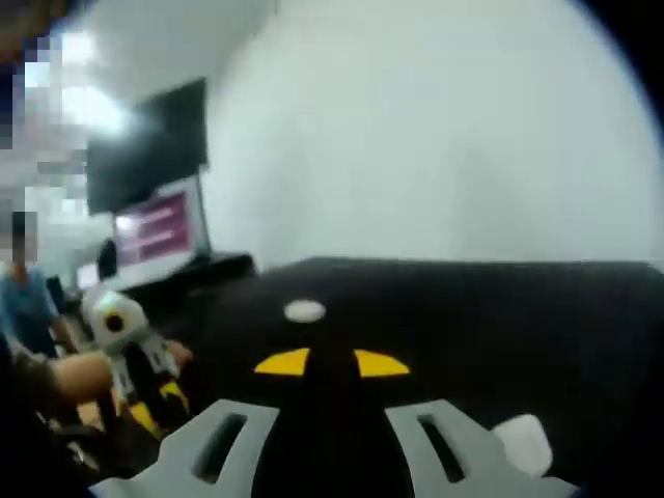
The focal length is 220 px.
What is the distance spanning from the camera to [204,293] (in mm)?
598

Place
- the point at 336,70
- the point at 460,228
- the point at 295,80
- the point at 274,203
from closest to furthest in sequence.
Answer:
the point at 460,228
the point at 336,70
the point at 295,80
the point at 274,203

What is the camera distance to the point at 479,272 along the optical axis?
0.377 meters

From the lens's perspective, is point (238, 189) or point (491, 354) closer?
point (491, 354)

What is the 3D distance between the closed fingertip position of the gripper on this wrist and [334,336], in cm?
16.2

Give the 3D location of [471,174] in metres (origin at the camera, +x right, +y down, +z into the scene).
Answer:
(0.325, -0.175, 0.419)

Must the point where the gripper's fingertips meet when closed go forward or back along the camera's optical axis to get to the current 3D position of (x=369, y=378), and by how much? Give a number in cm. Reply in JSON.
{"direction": "back", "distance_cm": 5.0}

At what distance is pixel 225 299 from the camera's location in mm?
508

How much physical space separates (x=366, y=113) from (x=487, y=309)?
0.611 m

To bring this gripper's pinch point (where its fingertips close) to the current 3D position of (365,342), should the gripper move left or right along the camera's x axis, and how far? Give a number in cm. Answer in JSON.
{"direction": "right", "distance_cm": 2.9}

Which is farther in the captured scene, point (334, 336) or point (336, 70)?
point (336, 70)

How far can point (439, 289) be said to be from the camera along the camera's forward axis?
353 mm

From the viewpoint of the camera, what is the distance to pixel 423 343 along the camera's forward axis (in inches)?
8.62

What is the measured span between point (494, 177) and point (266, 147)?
0.984 meters

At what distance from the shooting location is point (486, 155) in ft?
1.233

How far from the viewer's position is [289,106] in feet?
2.612

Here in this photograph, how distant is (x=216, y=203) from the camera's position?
1.715 m

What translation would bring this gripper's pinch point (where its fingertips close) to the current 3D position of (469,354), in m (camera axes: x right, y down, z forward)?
(0.130, 0.053, 0.048)

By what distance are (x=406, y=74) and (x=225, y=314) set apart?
2.484 feet

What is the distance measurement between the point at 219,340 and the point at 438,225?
550 mm

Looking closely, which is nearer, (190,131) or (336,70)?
(190,131)

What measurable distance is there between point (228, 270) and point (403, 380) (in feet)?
4.535

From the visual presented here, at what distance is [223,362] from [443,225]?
21.68 inches

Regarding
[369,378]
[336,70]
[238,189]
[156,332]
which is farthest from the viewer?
[238,189]

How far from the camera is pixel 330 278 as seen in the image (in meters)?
0.550

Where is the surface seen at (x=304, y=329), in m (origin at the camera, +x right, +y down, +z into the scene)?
(-0.042, 0.118, 0.309)

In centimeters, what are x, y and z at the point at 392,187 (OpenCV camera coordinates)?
(17.1, -17.7, 59.2)
